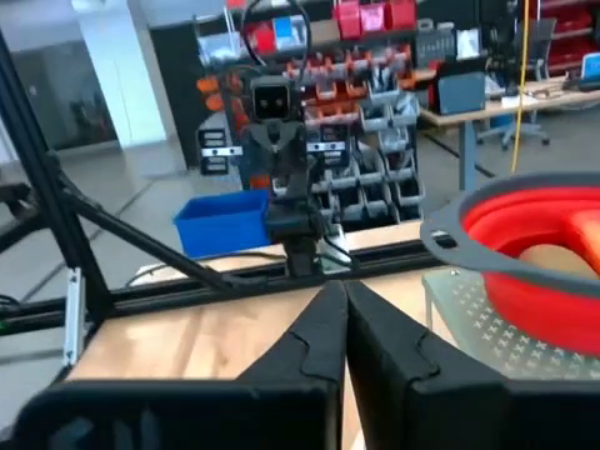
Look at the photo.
depth to pixel (456, 79) (centimeters) ... 208
farther from camera (pixel (274, 310) vs pixel (156, 28)) ... pixel (156, 28)
distance camera to pixel (580, 29) (centimeters) ... 410
closer: pixel (439, 66) or pixel (101, 220) ... pixel (101, 220)
d(pixel (101, 220), pixel (580, 29)) (centimeters) ... 514
pixel (403, 138) distance from viewpoint (centimeters) ... 224
straight-line distance pixel (156, 28) to pixel (274, 310) (centimeters) ... 479
